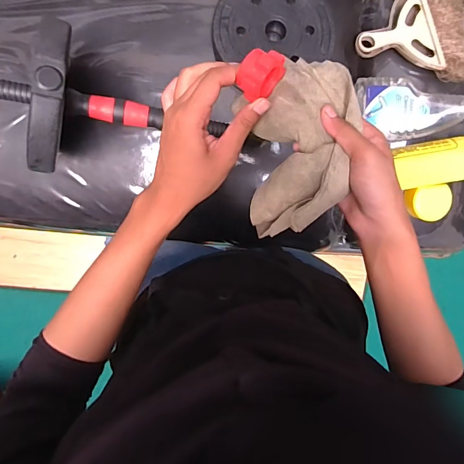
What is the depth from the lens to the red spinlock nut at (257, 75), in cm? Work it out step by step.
Opposite edges: (254, 49), (253, 101)
Actual size across the view ≈ 4.1 cm
Size in pixels = √((254 − 253)² + (101 − 49)²) = 52 px
Focal length ≈ 370 px
Distance from the camera = focal length × actual size ÷ size in pixels = 370 × 4.1 ÷ 52 = 29.2 cm
